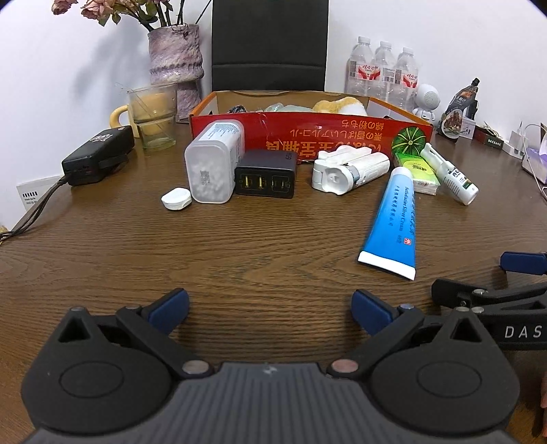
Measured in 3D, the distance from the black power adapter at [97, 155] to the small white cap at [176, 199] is 17.3 centimetres.
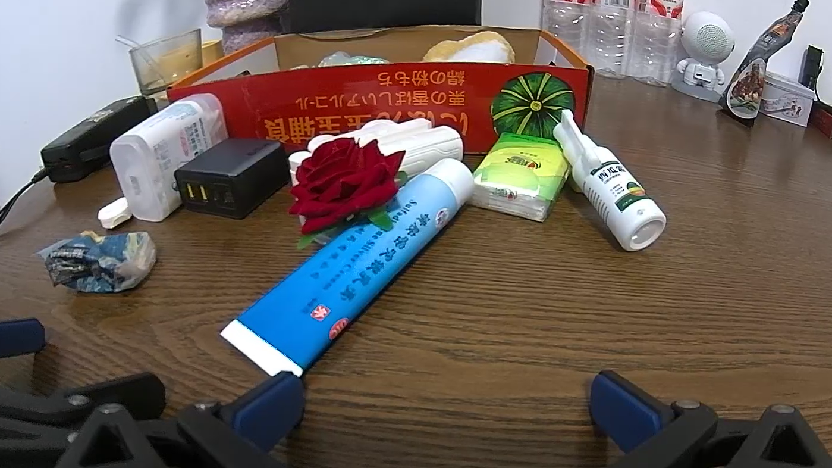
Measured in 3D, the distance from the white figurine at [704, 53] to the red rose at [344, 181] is 58.5 centimetres.
